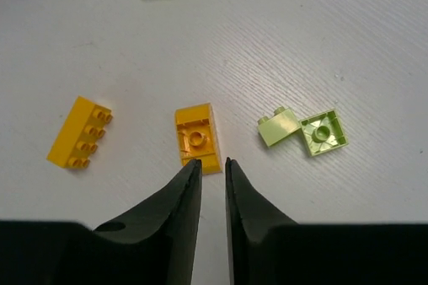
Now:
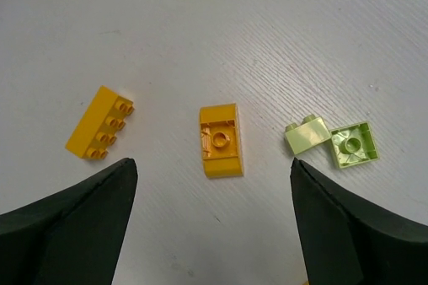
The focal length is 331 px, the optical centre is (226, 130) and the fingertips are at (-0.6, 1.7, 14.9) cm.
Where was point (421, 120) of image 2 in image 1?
[386, 105]
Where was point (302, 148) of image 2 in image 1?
[274, 140]
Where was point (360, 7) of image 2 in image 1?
[320, 2]
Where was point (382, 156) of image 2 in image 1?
[352, 141]
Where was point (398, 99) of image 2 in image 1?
[363, 87]
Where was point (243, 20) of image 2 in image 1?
[211, 24]
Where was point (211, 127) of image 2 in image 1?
[187, 128]
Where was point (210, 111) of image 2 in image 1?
[185, 112]
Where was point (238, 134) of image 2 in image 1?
[213, 132]
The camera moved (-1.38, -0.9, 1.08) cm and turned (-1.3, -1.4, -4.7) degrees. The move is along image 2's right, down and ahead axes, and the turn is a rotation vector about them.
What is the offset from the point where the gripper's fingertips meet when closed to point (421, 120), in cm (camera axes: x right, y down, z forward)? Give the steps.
Match in image 1: (386, 105)
Lens distortion: small
Corrected for the turn = (386, 105) rotated by (1.3, 1.4, 4.7) degrees = (398, 111)
Shift in x = 398 - 421 = -23 px
Pixels from centre = 398 - 226 = 172 px
Depth = (focal length · move right - pixels from centre · move ahead) / shift = (331 · (-1.38) - 172 · 1.08) / (-23) = (-456.78 - 185.76) / (-23) = -642.54 / (-23) = 27.9 cm
Right of the camera ≈ 16.6 cm
Down from the camera ≈ -0.8 cm
From the fingertips = (right, down, depth) - fingertips = (16.6, -0.8, 27.9) - (-0.6, 1.7, 14.9) = (17.2, -2.5, 13.0) cm
Between the fingers? no
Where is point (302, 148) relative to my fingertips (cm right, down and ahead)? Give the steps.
Match in image 1: (274, 140)
Lens distortion: small
Corrected for the turn = (274, 140) rotated by (1.3, 1.4, 4.7) degrees = (282, 137)
Shift in x = 282 - 302 = -20 px
Pixels from centre = 282 - 226 = 56 px
Depth = (focal length · move right - pixels from centre · move ahead) / shift = (331 · (-1.38) - 56 · 1.08) / (-20) = (-456.78 - 60.48) / (-20) = -517.26 / (-20) = 25.9 cm
Right of the camera = (x - centre x) · depth / focal length = (302 - 226) · 25.9 / 331 = 5.9 cm
Down from the camera = (y - centre y) · depth / focal length = (148 - 130) · 25.9 / 331 = 1.4 cm
From the fingertips = (right, down, depth) - fingertips = (5.9, 1.4, 25.9) - (-0.6, 1.7, 14.9) = (6.5, -0.3, 11.0) cm
Between the fingers? no
